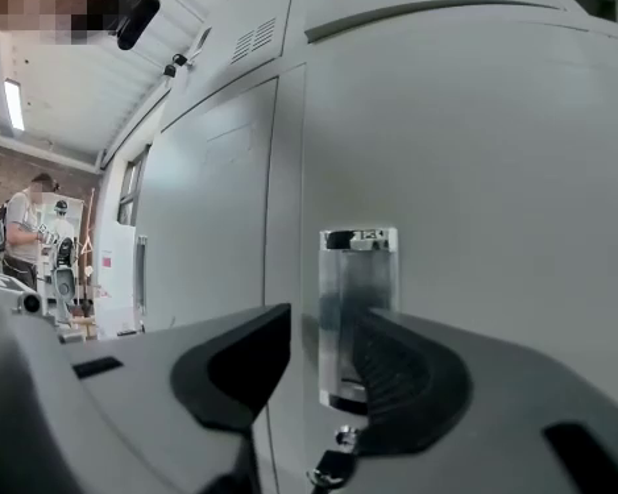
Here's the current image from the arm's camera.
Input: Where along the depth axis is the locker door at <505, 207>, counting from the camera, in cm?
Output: 7.0
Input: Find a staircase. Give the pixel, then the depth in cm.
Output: can't see any staircase
